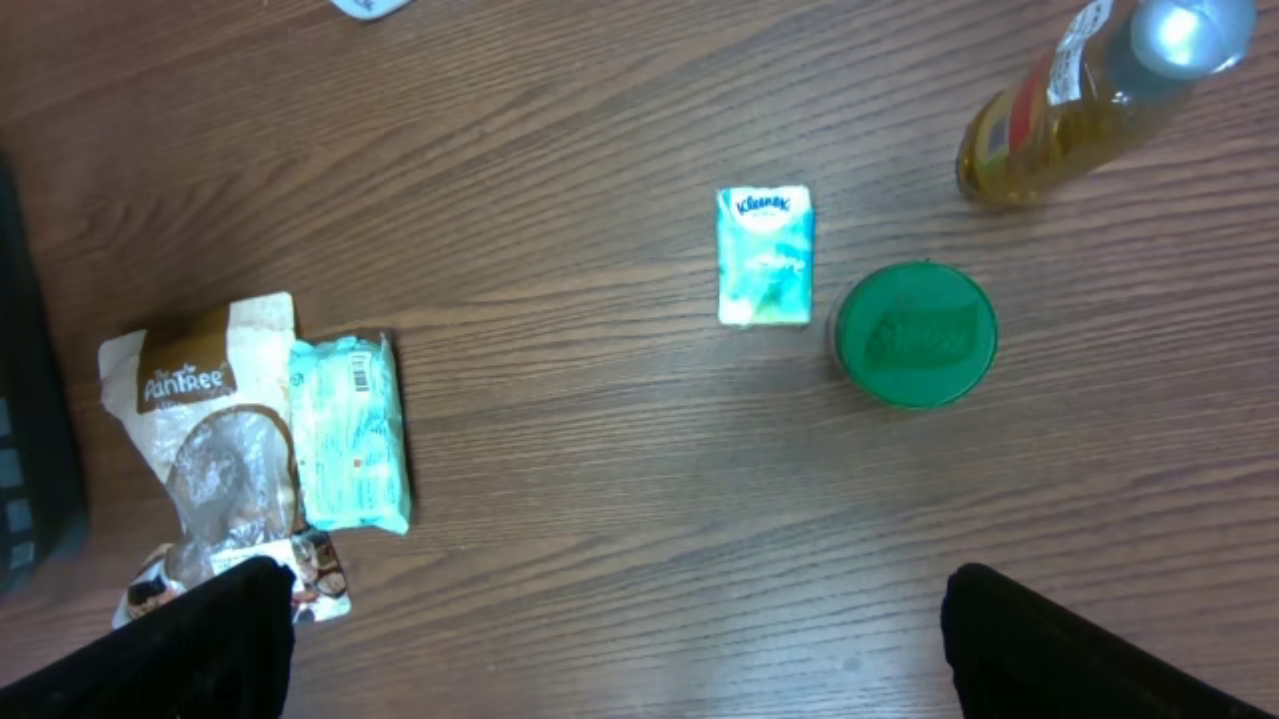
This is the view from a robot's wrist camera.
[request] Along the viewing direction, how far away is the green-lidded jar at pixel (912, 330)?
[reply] Approximately 0.283 meters.
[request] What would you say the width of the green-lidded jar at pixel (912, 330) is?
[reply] Approximately 0.065 meters.
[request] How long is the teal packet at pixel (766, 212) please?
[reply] Approximately 0.073 meters.
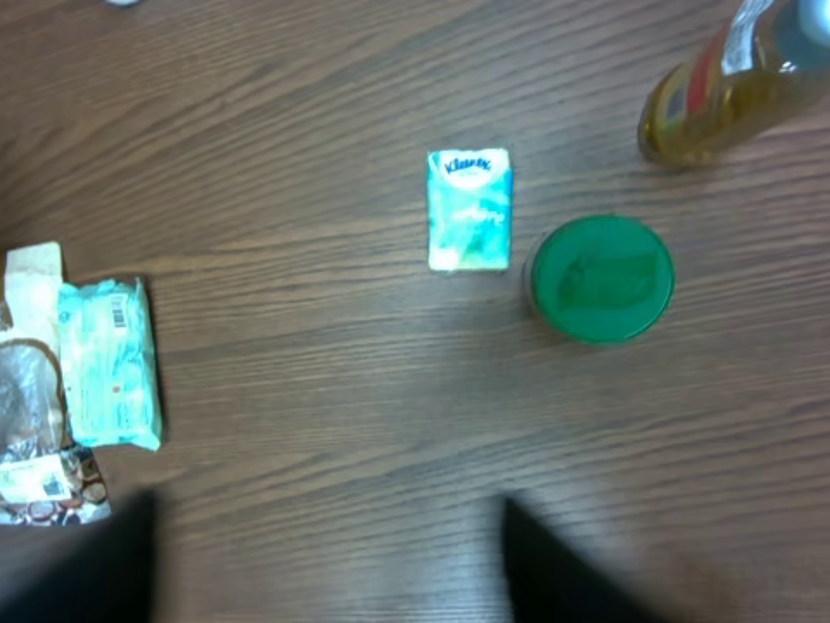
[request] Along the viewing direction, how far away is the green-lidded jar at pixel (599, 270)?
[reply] Approximately 0.280 meters.
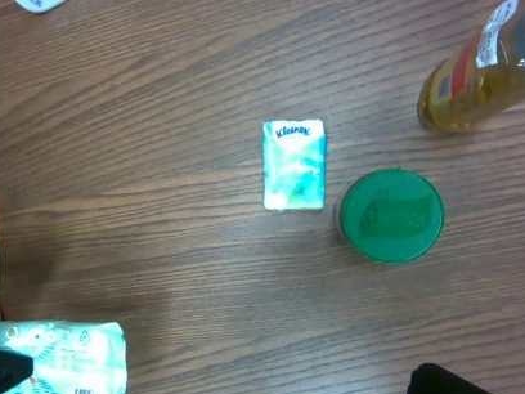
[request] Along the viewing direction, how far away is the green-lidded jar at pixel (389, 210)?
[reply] Approximately 0.283 meters.
